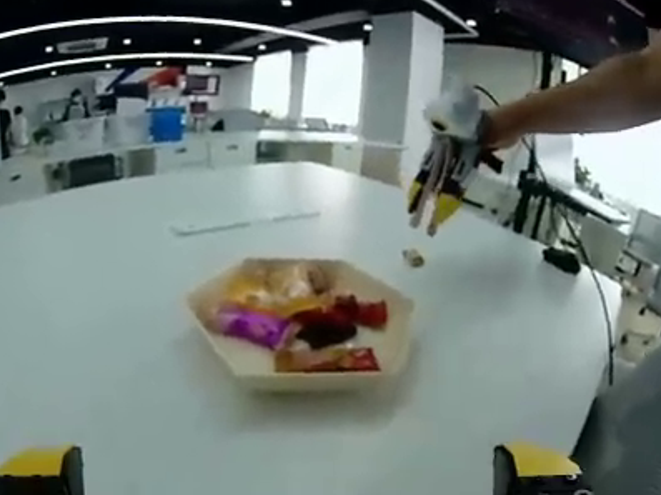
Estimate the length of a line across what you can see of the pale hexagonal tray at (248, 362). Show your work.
True size ≈ 20.3 cm
Edges: (197, 325), (410, 325)
Size in pixels = 410 − 197 = 213 px
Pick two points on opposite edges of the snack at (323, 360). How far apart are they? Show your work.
True size ≈ 8.1 cm
Edges: (275, 362), (375, 359)
Size in pixels = √((375 − 275)² + (362 − 359)²) = 100 px
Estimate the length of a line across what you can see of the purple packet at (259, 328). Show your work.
True size ≈ 6.8 cm
Edges: (214, 317), (286, 336)
Size in pixels = √((286 − 214)² + (336 − 317)²) = 74 px
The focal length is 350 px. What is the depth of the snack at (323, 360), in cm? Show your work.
Distance from the camera = focal length × true size / size in pixels = 350 × 8.1 / 100 = 28.4 cm
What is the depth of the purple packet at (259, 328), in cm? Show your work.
Distance from the camera = focal length × true size / size in pixels = 350 × 6.8 / 74 = 32.2 cm
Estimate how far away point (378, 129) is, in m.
4.060
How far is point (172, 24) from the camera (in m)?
4.334
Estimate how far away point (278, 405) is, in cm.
25.1
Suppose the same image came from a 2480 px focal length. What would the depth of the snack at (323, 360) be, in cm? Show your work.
Distance from the camera = focal length × true size / size in pixels = 2480 × 8.1 / 100 = 200.9 cm
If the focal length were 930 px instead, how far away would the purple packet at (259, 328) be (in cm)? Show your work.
Distance from the camera = focal length × true size / size in pixels = 930 × 6.8 / 74 = 85.5 cm
